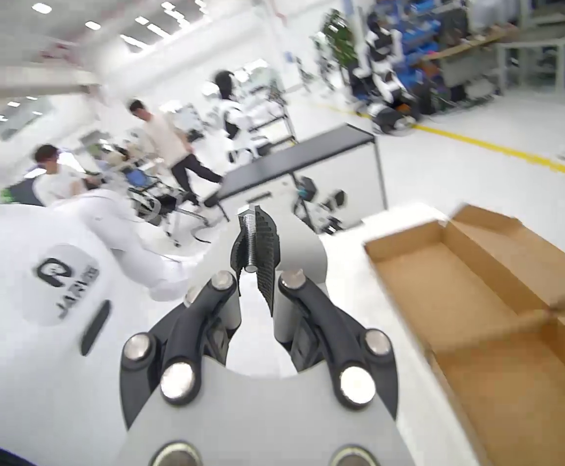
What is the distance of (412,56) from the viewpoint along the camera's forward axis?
333.3 centimetres

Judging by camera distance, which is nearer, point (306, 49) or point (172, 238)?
point (172, 238)

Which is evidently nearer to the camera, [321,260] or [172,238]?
[321,260]

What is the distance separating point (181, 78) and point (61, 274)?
21.667ft

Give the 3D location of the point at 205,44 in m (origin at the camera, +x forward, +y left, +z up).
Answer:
(4.954, 1.771, 4.294)

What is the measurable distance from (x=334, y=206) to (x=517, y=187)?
6.275ft

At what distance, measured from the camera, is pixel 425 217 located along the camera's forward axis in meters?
0.767

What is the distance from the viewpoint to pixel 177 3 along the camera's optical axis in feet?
14.653

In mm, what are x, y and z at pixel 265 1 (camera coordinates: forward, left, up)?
(4569, 364, 4938)

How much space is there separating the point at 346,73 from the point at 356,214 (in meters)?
4.343

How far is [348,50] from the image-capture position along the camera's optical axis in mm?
3827

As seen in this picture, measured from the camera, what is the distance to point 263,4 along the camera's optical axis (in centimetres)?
461.4

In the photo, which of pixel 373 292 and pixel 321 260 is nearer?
pixel 321 260

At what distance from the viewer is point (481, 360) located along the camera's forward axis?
1.374 feet

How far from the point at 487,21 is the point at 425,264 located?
171.22 inches

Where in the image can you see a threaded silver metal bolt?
[251, 238]

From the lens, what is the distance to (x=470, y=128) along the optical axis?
261.7 centimetres

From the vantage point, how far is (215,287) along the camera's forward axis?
0.083 m
